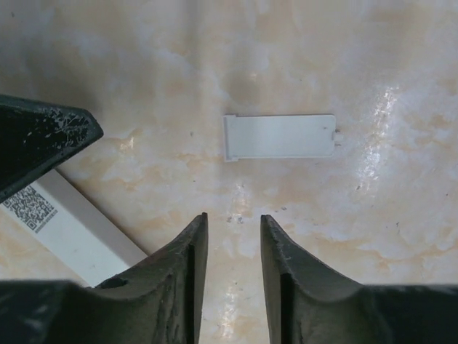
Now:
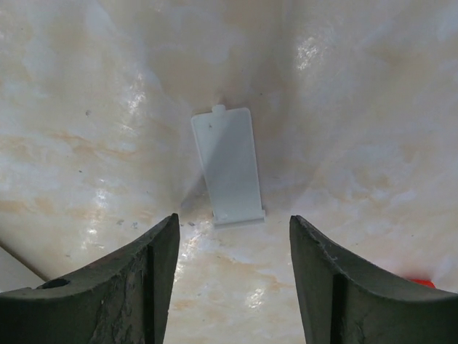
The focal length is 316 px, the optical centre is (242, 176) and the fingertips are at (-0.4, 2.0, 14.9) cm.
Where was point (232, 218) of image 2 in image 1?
[316, 194]
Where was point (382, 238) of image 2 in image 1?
out of view
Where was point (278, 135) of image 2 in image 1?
[325, 107]
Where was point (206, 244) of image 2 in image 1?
[302, 227]
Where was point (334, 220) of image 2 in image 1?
[410, 173]
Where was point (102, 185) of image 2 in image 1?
[209, 189]
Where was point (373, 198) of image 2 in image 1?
[438, 140]
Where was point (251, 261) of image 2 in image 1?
[348, 237]
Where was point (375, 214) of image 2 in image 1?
[450, 156]
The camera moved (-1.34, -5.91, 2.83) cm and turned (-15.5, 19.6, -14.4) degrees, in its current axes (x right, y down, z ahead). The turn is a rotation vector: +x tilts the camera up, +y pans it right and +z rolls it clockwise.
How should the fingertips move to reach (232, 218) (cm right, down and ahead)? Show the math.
Match in image 1: (316, 194)
Lens distortion: small
Corrected for the turn = (316, 194) rotated by (15.5, -19.6, 14.4) degrees = (211, 112)
Parallax in y = 112 − 218 = -106 px
Pixels from centre = 112 − 176 = -64 px
Depth = (focal length × move down − pixels from centre × move ahead) / parallax = (316 × (-5.91) − (-64) × 2.83) / (-106) = (-1867.56 − (-181.12)) / (-106) = -1686.44 / (-106) = 15.9 cm
Right of the camera = (x − centre x) × depth / focal length = (232 − 242) × 15.9 / 316 = -0.5 cm
Down from the camera = (y − centre y) × depth / focal length = (218 − 176) × 15.9 / 316 = 2.1 cm
From the fingertips = (right, down, depth) − fingertips = (-0.5, 2.1, 15.9) − (-0.4, 2.0, 14.9) = (-0.1, 0.1, 1.0) cm
Between the fingers? maybe
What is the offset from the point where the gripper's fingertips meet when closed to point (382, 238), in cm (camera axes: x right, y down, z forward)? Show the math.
Match in image 1: out of view, so can't triangulate
Depth by eye ≈ 17.6 cm
Right of the camera = (x − centre x) × depth / focal length = (382 − 242) × 17.6 / 316 = 7.8 cm
Down from the camera = (y − centre y) × depth / focal length = (238 − 176) × 17.6 / 316 = 3.5 cm
From the fingertips = (right, down, depth) − fingertips = (7.8, 3.5, 17.6) − (-0.4, 2.0, 14.9) = (8.2, 1.5, 2.7) cm
Between the fingers? no
